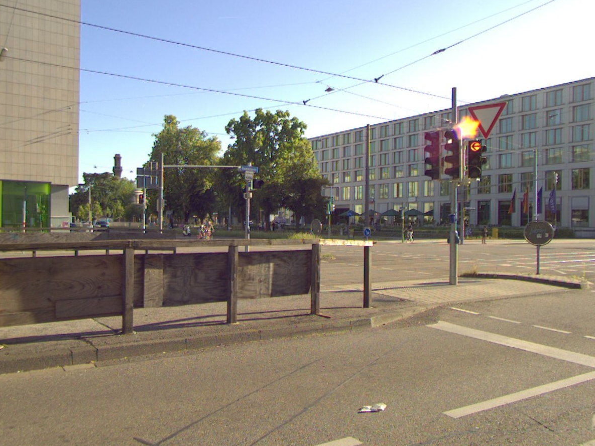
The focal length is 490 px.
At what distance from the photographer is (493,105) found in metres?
11.4

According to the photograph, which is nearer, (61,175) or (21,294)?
(21,294)

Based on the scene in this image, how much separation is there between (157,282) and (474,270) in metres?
10.8

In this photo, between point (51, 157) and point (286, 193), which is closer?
point (51, 157)

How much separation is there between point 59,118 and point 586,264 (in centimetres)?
3456

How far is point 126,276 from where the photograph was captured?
552 cm

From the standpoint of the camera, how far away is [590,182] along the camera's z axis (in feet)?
262

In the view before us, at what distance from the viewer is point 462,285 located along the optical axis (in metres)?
11.3

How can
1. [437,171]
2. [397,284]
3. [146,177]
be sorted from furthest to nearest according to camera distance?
[146,177]
[437,171]
[397,284]

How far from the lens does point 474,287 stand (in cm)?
1108

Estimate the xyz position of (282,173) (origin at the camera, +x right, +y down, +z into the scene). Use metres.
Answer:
(-1.94, -5.64, 58.65)

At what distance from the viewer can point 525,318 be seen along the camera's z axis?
8226 millimetres

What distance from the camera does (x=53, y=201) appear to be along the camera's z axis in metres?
36.2

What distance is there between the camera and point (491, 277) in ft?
41.9

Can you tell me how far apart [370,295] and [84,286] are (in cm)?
566

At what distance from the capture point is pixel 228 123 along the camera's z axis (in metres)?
66.1

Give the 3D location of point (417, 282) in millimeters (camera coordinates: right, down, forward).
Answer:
(2611, 1271, 11566)

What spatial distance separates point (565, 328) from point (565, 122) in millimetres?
85274

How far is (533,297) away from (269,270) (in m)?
5.91

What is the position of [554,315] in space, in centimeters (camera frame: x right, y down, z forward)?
(402, 141, 854)

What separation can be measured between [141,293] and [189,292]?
67cm

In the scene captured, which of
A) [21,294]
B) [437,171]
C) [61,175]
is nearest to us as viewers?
[21,294]
